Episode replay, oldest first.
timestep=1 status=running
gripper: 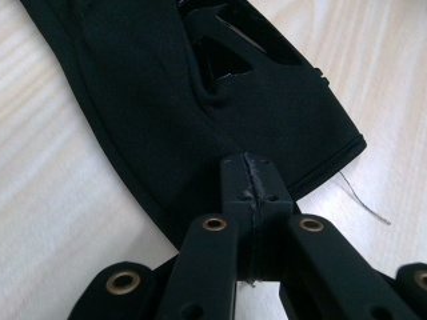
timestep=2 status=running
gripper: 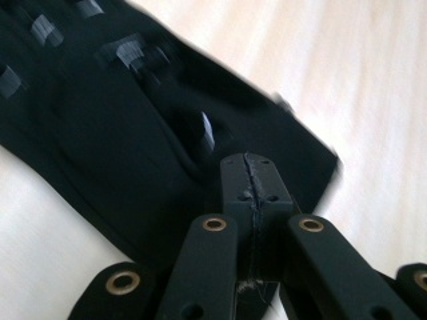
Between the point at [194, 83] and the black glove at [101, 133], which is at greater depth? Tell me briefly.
The point at [194, 83], it's more distant.
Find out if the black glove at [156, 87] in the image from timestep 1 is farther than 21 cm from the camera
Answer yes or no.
No
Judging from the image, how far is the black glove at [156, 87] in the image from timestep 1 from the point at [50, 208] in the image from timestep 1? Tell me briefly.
It's about 5.7 cm.
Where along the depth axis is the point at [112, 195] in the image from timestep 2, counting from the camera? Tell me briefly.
Around 11.2 cm.
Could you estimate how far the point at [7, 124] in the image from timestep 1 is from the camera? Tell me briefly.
Somewhere near 11.2 cm.
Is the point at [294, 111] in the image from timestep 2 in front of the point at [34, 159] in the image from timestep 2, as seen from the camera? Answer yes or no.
No
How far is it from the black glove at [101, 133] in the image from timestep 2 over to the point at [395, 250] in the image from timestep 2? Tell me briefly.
About 15.2 cm, straight-line.
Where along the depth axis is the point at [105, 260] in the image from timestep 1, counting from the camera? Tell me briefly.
10.0 cm or so.
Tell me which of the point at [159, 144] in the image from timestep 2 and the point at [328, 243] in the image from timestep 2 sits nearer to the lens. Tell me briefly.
The closer one is the point at [328, 243] in the image from timestep 2.
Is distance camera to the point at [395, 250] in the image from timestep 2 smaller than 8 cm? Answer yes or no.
No
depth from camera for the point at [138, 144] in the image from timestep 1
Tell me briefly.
It's about 9.9 cm away.
